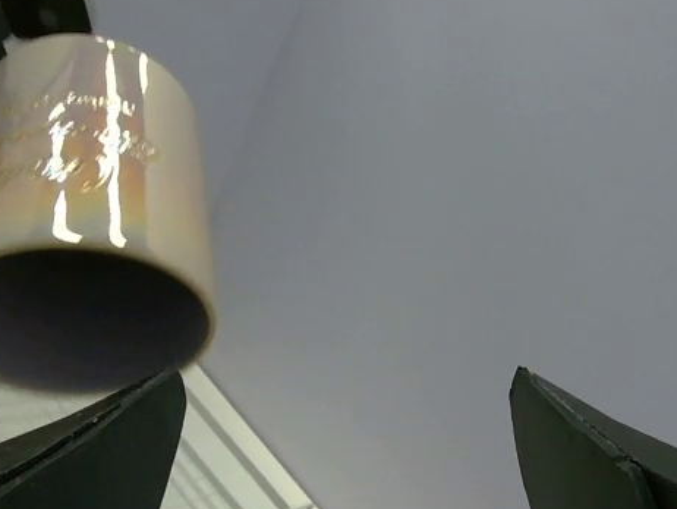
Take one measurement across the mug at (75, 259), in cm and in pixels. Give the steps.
Actual size ≈ 13.2 cm
Opposite edges: (15, 385), (166, 71)
Size in the image = √((166 - 15)² + (385 - 71)²) = 348 px
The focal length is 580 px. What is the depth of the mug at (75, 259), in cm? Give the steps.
Depth = focal length × actual size / size in the image = 580 × 13.2 / 348 = 22.0 cm
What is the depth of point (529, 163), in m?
0.597
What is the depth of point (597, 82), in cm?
55.6
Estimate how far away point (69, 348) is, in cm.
21.4
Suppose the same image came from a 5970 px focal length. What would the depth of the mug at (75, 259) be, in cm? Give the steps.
Depth = focal length × actual size / size in the image = 5970 × 13.2 / 348 = 226.4 cm
